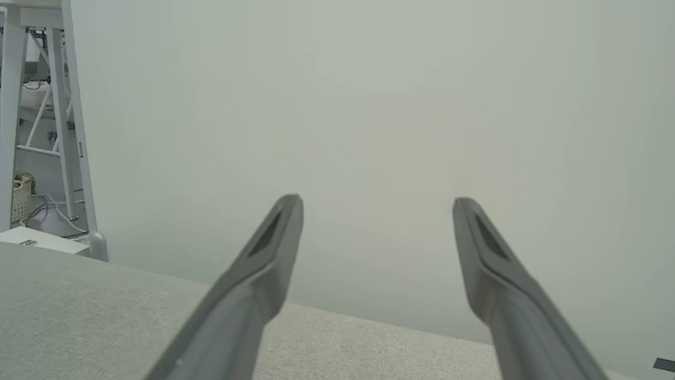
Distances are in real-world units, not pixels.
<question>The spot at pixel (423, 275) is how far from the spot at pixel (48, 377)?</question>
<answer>~52 centimeters</answer>
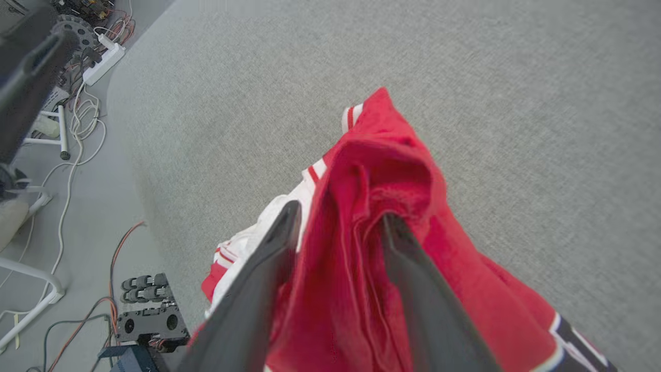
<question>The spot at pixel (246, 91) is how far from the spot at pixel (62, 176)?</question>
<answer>~166 centimeters</answer>
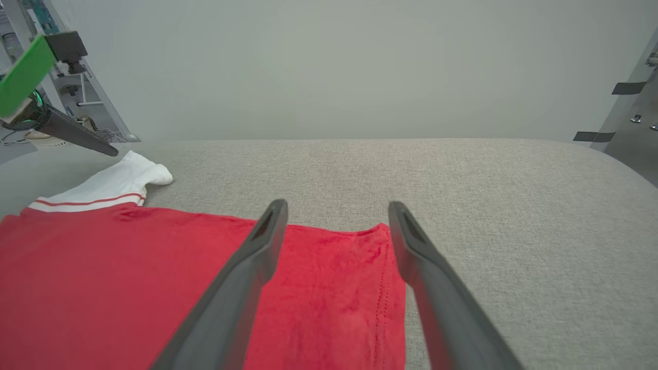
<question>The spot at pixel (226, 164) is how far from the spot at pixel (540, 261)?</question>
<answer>~35 centimeters</answer>
